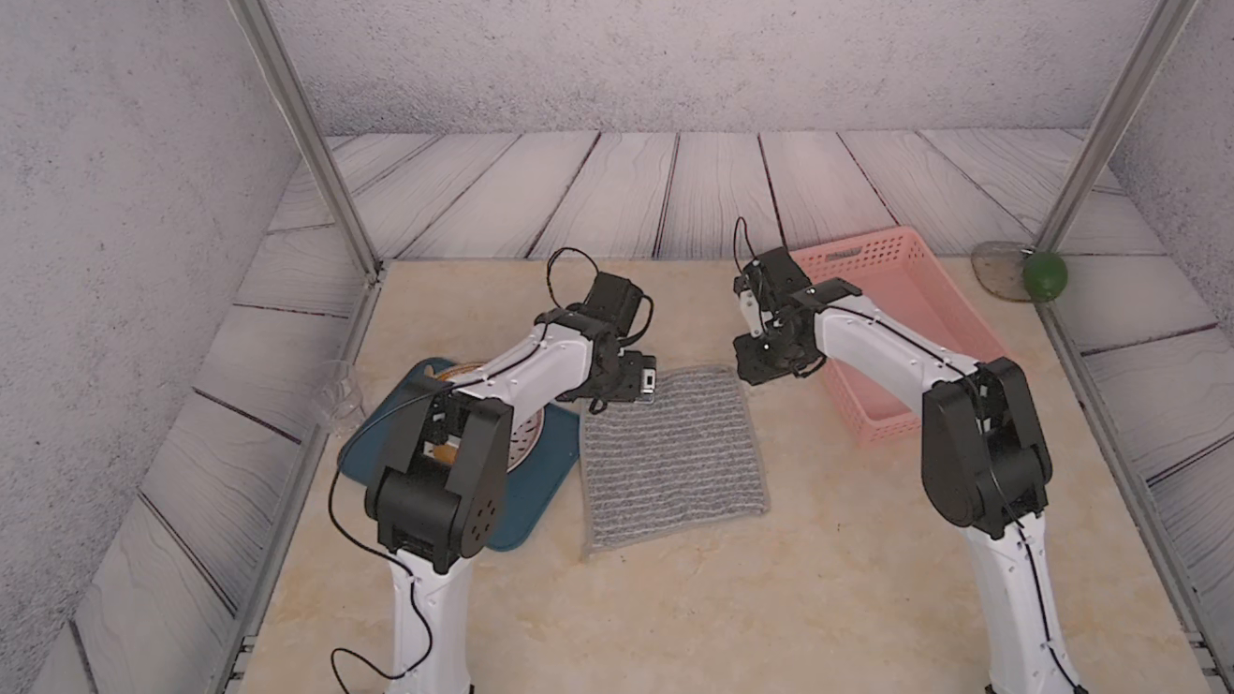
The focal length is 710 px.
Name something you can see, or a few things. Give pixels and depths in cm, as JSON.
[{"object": "green ball", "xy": [1046, 275], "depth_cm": 116.4}, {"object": "grey round coaster", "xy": [1002, 267], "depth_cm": 122.9}]
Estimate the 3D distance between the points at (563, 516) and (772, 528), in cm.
27.7
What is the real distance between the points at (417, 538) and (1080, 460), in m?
0.89
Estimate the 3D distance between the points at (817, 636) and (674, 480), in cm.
26.0
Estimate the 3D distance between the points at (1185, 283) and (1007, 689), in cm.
59.5
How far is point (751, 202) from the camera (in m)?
1.18
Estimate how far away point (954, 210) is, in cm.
119.6
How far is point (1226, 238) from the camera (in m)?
0.86
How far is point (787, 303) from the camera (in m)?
0.78
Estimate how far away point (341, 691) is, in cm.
73.2
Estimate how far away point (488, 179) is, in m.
1.14
